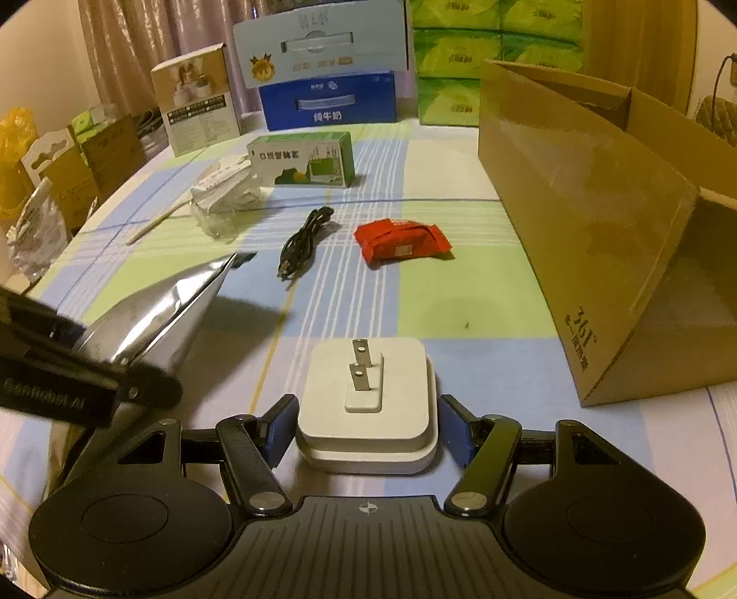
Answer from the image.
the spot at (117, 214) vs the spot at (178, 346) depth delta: 23.8cm
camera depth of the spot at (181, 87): 42.9cm
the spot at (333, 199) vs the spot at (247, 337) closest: the spot at (247, 337)
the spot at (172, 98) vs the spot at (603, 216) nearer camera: the spot at (603, 216)
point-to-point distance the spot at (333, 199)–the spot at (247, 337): 18.2cm
